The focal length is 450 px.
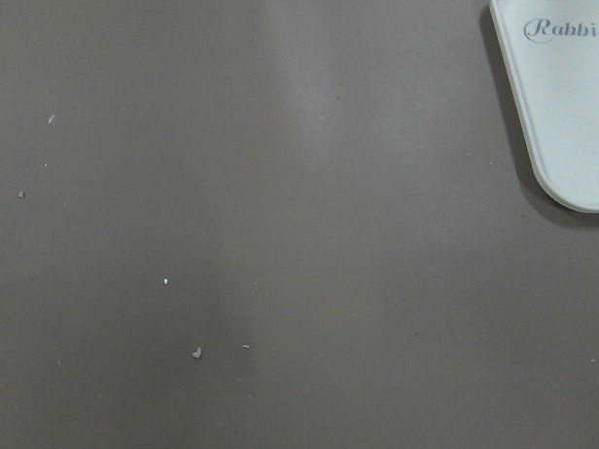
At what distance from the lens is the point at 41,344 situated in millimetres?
260

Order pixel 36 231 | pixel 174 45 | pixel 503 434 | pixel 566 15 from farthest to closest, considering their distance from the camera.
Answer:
pixel 566 15 > pixel 174 45 > pixel 36 231 > pixel 503 434

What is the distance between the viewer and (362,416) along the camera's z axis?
257 millimetres

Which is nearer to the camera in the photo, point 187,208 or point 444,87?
point 187,208

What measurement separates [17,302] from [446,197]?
0.930 feet

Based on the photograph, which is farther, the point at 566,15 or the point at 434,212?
the point at 566,15

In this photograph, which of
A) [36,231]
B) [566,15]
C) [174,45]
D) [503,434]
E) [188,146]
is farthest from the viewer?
[566,15]

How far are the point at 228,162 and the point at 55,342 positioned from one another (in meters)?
0.155

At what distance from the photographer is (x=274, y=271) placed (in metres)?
0.287

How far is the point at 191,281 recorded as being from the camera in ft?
0.921

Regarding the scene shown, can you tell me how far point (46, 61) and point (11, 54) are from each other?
2.8cm

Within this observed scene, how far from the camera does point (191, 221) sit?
29.6 centimetres

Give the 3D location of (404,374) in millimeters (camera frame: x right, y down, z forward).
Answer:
(62, 89, 267)

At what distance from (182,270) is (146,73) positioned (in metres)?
0.159

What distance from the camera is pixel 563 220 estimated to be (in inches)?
12.42

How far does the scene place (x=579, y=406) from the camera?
0.267 metres

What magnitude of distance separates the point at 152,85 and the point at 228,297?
17.3cm

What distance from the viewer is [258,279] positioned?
0.932 ft

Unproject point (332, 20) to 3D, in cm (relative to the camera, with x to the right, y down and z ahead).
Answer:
(2.7, -16.7, 37.4)

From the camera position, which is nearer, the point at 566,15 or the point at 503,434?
the point at 503,434

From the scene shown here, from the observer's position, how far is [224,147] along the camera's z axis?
320mm

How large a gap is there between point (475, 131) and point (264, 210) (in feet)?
0.560

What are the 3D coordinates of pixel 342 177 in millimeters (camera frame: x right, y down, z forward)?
(30, -33, 317)
